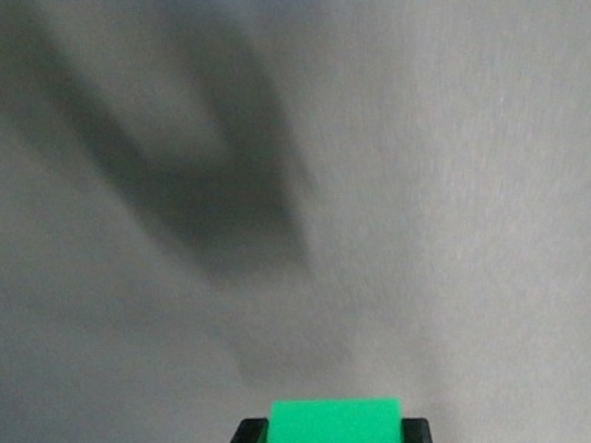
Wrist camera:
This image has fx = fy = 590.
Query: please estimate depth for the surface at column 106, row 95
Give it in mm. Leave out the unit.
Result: 163
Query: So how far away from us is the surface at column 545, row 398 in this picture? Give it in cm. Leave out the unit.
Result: 25.0
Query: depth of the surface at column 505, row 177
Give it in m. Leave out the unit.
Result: 0.179
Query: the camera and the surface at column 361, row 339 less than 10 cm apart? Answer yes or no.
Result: no
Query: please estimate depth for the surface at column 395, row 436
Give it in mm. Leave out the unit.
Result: 137
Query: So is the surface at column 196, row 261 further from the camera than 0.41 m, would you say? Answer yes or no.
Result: no
